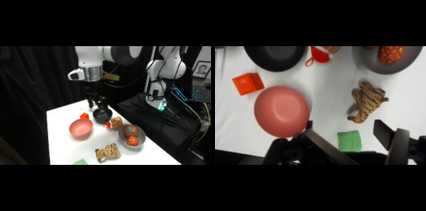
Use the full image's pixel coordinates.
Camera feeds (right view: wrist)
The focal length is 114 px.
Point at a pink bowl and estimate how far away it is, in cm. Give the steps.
Pixel: (281, 111)
Endpoints: (270, 134), (292, 88)
Size in pixels = sqrt((292 - 270)^2 + (134 - 88)^2) = 51 px
True size ≈ 17.0 cm
Depth = focal length * true size / size in pixels = 114 * 17.0 / 51 = 38.0 cm
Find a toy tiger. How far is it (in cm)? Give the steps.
Pixel: (367, 101)
Endpoints: (354, 90), (371, 111)
Size in pixels = sqrt((371 - 354)^2 + (111 - 90)^2) = 27 px
True size ≈ 8.6 cm
Depth = focal length * true size / size in pixels = 114 * 8.6 / 27 = 36.3 cm
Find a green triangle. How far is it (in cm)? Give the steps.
Pixel: (350, 140)
Endpoints: (338, 141), (361, 141)
Size in pixels = 361 - 338 = 23 px
True size ≈ 8.3 cm
Depth = focal length * true size / size in pixels = 114 * 8.3 / 23 = 41.1 cm
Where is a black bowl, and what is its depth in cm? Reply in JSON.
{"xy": [275, 56], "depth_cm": 36.6}
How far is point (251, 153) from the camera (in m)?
0.467
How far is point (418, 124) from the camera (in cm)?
42.8
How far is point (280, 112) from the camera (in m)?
0.414
